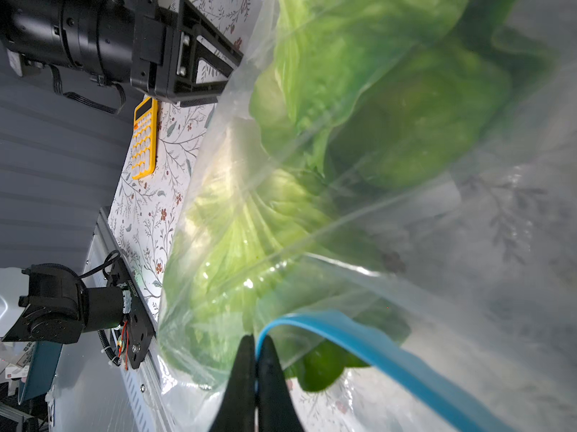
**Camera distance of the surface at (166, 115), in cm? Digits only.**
40

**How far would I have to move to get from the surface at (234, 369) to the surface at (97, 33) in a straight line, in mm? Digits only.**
230

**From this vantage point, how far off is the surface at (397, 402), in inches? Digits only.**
6

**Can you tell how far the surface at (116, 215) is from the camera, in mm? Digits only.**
486

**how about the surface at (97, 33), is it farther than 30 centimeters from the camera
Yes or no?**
No

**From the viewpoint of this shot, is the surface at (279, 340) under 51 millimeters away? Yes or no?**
No

